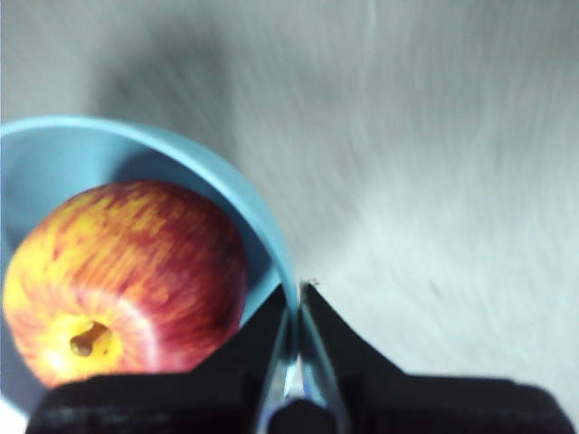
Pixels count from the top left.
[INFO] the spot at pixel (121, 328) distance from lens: 4.4 inches.
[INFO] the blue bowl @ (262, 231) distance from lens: 4.2 inches.
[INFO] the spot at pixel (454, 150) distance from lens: 6.6 inches.
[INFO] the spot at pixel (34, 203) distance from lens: 5.7 inches.
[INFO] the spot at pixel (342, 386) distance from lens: 2.7 inches.
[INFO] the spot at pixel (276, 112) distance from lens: 6.5 inches.
